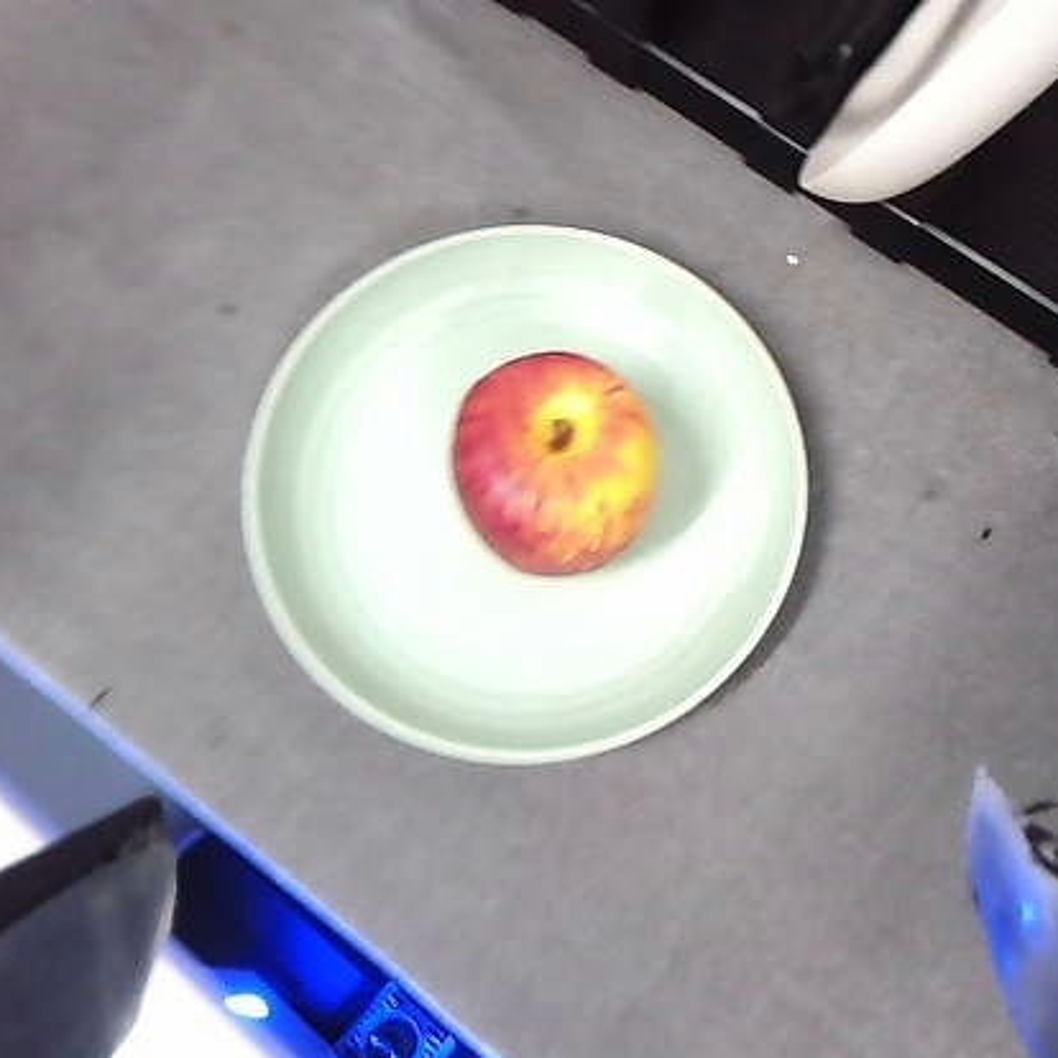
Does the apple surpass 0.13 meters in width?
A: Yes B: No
B
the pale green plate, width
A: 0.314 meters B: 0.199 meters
B
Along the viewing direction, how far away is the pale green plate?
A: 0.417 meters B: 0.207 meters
A
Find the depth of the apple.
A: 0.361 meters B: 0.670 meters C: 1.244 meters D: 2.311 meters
A
